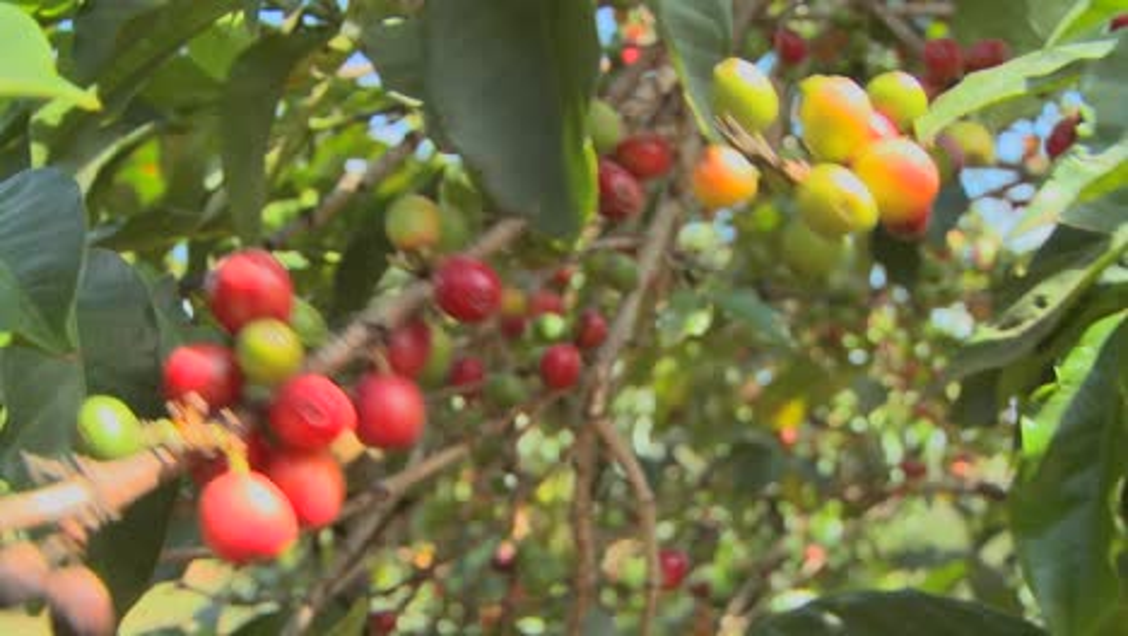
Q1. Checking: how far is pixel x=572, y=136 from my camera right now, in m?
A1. roughly 0.41 meters

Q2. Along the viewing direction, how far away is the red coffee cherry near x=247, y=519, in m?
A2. roughly 0.34 meters

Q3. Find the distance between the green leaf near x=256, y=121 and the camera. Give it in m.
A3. roughly 0.46 meters

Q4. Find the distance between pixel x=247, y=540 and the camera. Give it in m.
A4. roughly 0.34 meters

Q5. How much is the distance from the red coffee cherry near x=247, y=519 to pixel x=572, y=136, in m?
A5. roughly 0.10 meters

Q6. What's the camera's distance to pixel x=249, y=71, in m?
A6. roughly 0.46 meters

